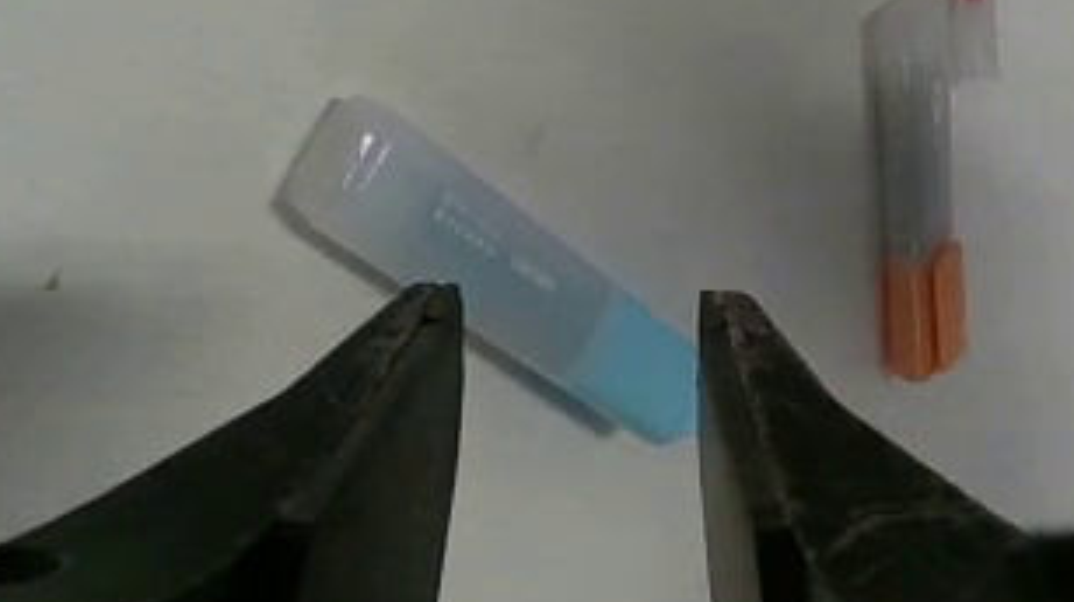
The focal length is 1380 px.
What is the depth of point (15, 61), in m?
0.19
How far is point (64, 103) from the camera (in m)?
0.19
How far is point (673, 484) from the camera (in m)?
0.34
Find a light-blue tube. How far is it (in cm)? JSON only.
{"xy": [376, 187], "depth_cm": 23.0}
